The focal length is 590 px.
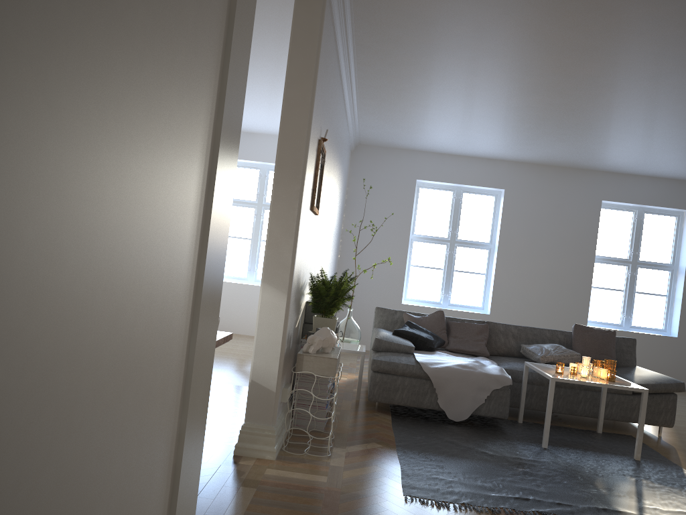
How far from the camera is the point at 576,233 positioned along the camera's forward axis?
26.3 feet

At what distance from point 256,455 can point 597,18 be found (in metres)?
3.28

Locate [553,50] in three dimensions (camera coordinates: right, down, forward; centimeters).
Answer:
(148, -152, 419)

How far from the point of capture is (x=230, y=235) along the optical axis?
849 centimetres

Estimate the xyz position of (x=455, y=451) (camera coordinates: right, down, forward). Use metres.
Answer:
(0.72, 1.19, 3.83)

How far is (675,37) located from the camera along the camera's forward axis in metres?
3.76

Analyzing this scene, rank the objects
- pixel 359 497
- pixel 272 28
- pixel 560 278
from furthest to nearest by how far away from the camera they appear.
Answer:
pixel 560 278
pixel 272 28
pixel 359 497

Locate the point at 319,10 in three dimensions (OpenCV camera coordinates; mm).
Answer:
(-129, -1425, 3303)

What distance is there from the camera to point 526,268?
8055 millimetres

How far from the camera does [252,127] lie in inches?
309

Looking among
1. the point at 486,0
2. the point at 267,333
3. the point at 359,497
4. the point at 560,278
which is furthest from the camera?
the point at 560,278

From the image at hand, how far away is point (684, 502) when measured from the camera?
336 centimetres

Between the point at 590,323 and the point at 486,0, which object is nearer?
the point at 486,0

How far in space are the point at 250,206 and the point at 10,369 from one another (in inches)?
317

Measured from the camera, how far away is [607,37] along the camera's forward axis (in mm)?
3865

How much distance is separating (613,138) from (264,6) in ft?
13.5

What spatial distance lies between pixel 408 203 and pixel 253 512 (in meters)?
6.03

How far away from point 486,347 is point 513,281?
2729 mm

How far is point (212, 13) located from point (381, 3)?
3.12 meters

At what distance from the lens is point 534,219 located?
8053 mm

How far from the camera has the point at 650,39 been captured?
12.5ft

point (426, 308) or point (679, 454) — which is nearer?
point (679, 454)

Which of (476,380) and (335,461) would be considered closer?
(335,461)
